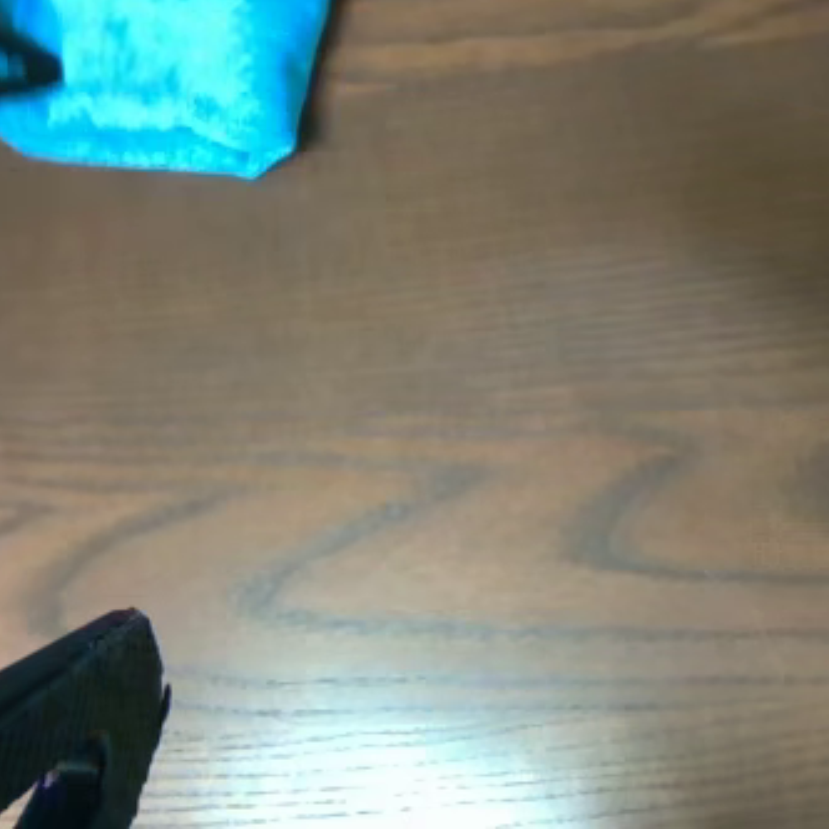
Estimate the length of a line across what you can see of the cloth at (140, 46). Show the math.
Real size ≈ 12.2 cm
Edges: (37, 40), (315, 57)
Size in pixels = √((315 - 37)² + (57 - 40)²) = 279 px
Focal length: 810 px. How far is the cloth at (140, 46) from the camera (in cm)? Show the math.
Distance = focal length · real size / size in pixels = 810 · 12.2 / 279 = 35.4 cm
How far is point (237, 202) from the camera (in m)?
0.368
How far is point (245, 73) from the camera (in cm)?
34.4
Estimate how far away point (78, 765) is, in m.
0.085
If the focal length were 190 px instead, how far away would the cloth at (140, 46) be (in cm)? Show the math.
Distance = focal length · real size / size in pixels = 190 · 12.2 / 279 = 8.3 cm
